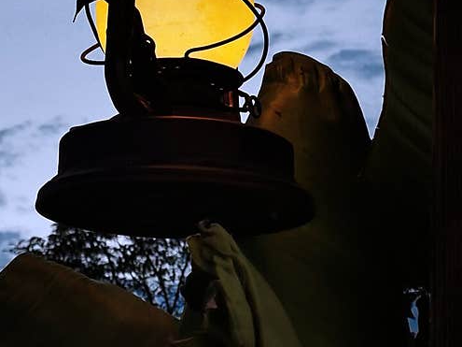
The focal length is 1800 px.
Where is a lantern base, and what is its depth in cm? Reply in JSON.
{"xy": [175, 179], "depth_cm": 89.0}
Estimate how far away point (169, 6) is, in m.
0.95
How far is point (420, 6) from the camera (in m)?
1.13
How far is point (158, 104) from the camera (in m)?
0.91
